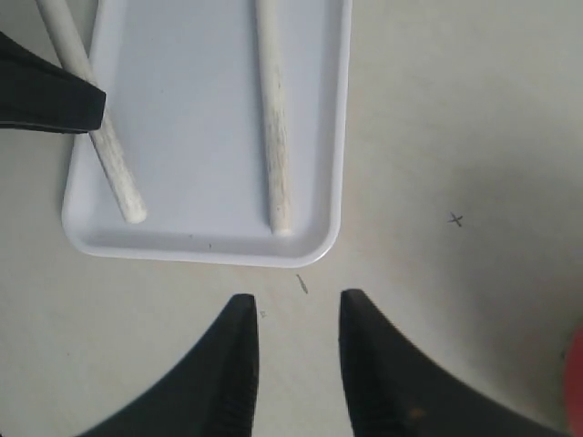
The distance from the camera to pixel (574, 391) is 222 millimetres.
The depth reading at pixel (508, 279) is 280 millimetres.
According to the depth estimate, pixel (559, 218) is 283 millimetres from the camera.
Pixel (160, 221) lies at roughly 323 millimetres from the camera.
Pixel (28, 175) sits 348 millimetres from the camera.
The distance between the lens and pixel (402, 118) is 311 millimetres.
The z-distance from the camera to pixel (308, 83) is 327 millimetres.
